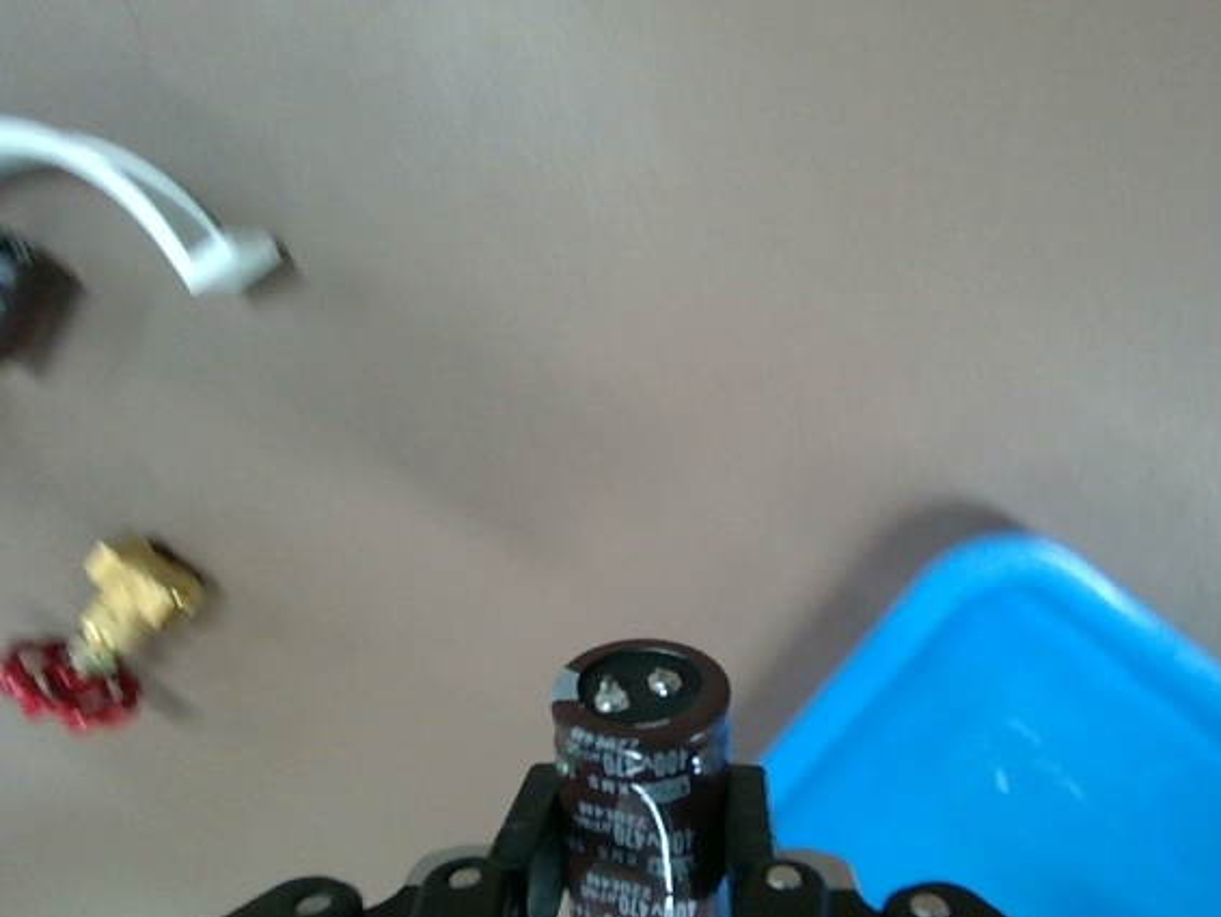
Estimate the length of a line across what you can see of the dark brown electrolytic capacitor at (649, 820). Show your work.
Actual size ~ 2.7 cm
Endpoints: (566, 820), (725, 820)
Size in pixels = 725 - 566 = 159 px
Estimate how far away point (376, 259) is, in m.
0.307
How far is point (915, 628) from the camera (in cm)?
28.1
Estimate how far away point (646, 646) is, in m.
0.150
